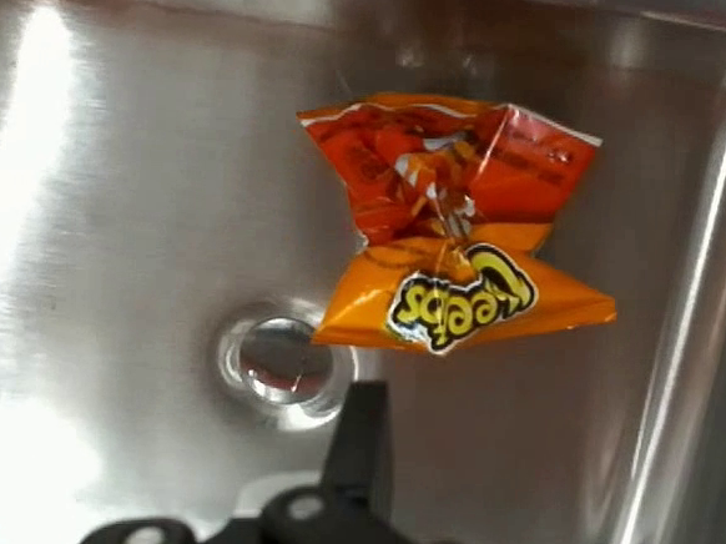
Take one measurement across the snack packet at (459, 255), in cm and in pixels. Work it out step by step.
Actual size ≈ 9.6 cm
Opposite edges: (449, 98), (465, 343)
Apparent size = √((465 − 449)² + (343 − 98)²) = 246 px
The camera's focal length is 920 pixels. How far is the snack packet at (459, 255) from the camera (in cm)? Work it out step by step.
Distance from the camera = focal length × actual size ÷ apparent size = 920 × 9.6 ÷ 246 = 35.9 cm
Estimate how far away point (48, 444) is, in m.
0.437
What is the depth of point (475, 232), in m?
0.348
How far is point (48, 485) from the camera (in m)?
0.443
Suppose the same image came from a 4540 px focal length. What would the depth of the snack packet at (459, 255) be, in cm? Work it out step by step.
Distance from the camera = focal length × actual size ÷ apparent size = 4540 × 9.6 ÷ 246 = 177.2 cm
